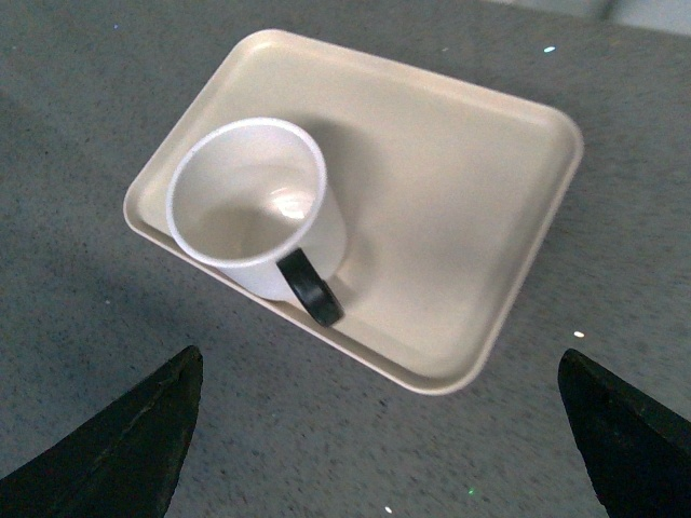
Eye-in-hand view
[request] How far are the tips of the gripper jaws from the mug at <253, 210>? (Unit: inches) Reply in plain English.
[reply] From the fingertips, the distance to the mug at <253, 210> comes to 9.9 inches.
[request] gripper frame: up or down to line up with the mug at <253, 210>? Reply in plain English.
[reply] In the end effector's frame, the vertical direction toward the mug at <253, 210> is down.
